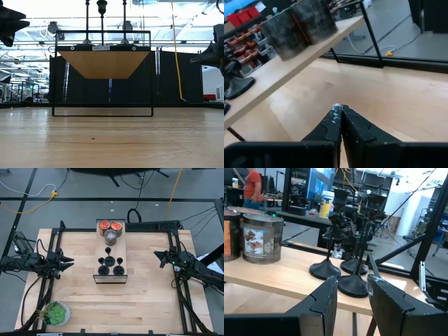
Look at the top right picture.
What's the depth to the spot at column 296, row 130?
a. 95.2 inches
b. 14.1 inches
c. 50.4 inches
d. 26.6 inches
b.
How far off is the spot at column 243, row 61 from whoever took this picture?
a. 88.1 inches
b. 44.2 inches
a.
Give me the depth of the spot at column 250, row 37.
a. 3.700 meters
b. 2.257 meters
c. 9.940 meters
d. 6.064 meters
b.
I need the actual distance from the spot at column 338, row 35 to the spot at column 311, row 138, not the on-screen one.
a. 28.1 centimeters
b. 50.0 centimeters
a.
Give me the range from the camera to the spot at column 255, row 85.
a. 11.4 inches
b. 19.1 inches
a.
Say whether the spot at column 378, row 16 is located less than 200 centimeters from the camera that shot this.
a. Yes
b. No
b.
